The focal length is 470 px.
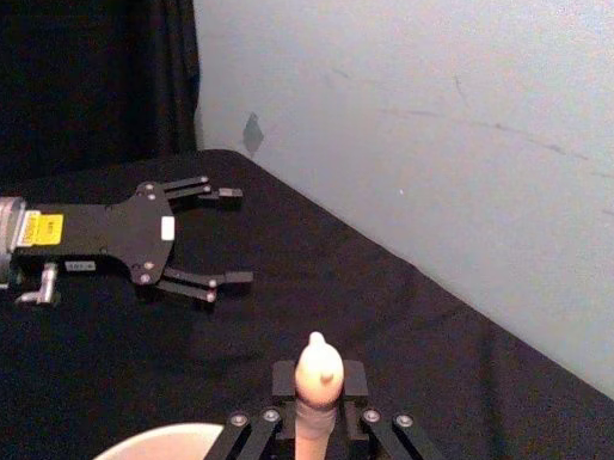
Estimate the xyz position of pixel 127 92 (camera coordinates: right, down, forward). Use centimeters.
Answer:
(-34.0, -26.0, 87.7)

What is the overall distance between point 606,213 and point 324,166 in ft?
1.148

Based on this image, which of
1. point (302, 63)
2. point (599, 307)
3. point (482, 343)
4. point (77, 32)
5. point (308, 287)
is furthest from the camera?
point (77, 32)

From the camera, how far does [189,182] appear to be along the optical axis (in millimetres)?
349

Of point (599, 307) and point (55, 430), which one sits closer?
point (55, 430)

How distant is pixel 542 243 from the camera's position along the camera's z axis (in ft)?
1.316

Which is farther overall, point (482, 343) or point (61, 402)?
point (482, 343)

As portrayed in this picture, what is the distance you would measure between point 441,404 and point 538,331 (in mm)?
131

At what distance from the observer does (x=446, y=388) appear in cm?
37.6

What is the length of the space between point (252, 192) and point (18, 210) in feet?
1.317

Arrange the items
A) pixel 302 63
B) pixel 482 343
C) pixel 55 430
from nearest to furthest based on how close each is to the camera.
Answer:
pixel 55 430 → pixel 482 343 → pixel 302 63

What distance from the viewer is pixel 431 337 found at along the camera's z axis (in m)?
0.428

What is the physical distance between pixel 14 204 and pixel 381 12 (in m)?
0.385

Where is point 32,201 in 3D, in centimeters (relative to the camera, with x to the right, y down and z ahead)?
(-37.8, -4.0, 63.5)

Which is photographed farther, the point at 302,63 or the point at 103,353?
the point at 302,63

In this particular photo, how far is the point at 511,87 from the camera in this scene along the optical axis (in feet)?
1.275

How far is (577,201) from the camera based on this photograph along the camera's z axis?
36.9 cm

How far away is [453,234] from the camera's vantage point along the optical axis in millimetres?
480

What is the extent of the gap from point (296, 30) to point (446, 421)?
1.601ft

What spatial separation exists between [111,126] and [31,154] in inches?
5.87

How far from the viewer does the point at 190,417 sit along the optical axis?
0.342m

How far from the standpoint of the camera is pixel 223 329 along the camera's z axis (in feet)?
1.398

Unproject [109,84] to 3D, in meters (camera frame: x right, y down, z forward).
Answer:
(-0.364, -0.269, 0.853)
